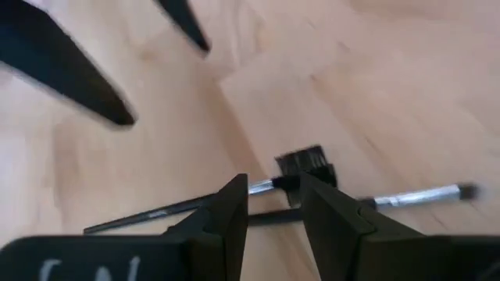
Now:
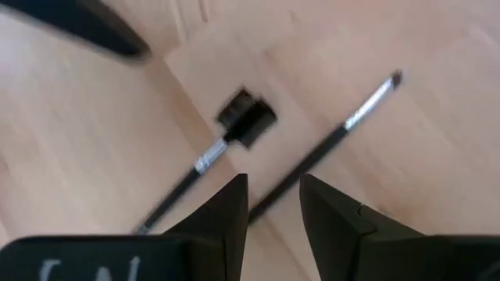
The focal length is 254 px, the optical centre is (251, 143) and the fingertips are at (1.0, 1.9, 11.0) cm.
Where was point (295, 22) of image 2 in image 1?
[342, 51]
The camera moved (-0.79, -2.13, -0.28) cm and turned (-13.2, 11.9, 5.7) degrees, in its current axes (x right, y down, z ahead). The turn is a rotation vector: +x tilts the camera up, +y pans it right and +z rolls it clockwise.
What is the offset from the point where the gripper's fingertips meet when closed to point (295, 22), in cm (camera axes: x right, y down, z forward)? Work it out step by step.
Match in image 1: (342, 51)
Lens distortion: small
With the camera's turn undone = (342, 51) rotated by (13.2, -11.9, -5.7) degrees = (280, -23)
Shift in y = -23 − 22 = -45 px
Pixels from centre = -23 − 143 = -166 px
Depth = (focal length × move down − pixels from centre × move ahead) / shift = (254 × (-2.13) − (-166) × (-0.28)) / (-45) = (-541.02 − 46.48) / (-45) = -587.5 / (-45) = 13.1 cm
Right of the camera = (x − centre x) × depth / focal length = (295 − 251) × 13.1 / 254 = 2.3 cm
Down from the camera = (y − centre y) × depth / focal length = (22 − 143) × 13.1 / 254 = -6.2 cm
From the fingertips = (right, down, depth) − fingertips = (2.3, -6.2, 13.1) − (1.0, 1.9, 11.0) = (1.3, -8.1, 2.1) cm
Would closing now pinch that exact spot? no
